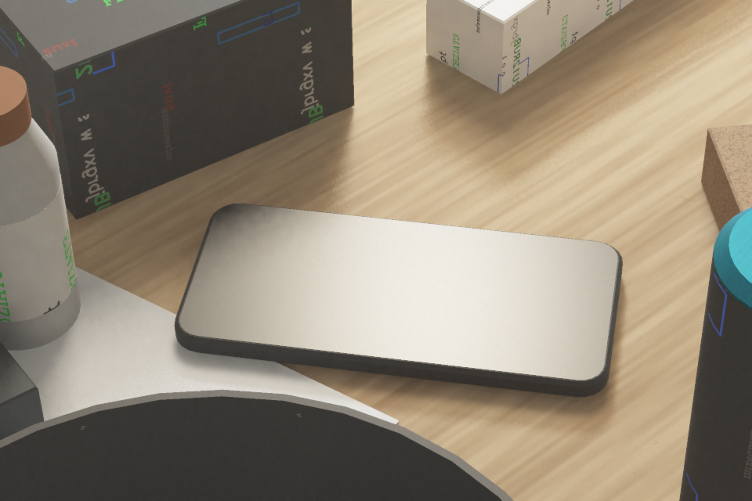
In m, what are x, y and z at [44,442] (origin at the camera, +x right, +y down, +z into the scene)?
(-0.107, 0.062, 0.654)

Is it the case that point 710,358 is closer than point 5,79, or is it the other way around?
point 710,358

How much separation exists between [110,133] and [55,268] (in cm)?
7.4

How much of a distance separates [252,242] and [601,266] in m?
0.132

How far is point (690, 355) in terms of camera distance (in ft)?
2.417

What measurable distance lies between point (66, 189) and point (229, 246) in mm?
71

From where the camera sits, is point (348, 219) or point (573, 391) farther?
point (348, 219)

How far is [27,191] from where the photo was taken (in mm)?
696

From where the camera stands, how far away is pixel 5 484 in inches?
25.58

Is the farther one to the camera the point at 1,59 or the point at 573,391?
the point at 1,59

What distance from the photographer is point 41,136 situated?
70.3cm

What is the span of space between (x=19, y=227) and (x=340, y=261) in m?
0.126

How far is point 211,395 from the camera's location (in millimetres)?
663

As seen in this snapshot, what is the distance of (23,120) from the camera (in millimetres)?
688

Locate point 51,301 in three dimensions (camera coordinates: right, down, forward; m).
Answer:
(-0.118, 0.019, 0.733)

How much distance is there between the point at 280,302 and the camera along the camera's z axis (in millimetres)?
747

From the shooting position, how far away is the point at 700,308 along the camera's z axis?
0.754 m

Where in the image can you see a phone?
(404, 299)
